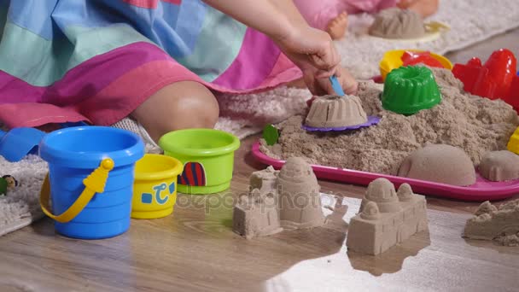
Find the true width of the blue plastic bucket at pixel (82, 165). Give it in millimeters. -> roughly 124 millimeters
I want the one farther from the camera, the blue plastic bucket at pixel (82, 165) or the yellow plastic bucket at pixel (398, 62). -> the yellow plastic bucket
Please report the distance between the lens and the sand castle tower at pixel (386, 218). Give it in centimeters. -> roughly 127.4 centimeters
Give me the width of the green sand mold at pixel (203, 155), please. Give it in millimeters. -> roughly 94 millimeters
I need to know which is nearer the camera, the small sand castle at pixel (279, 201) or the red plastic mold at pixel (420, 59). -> the small sand castle
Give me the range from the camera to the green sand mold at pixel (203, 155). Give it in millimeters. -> roughly 1399 millimeters
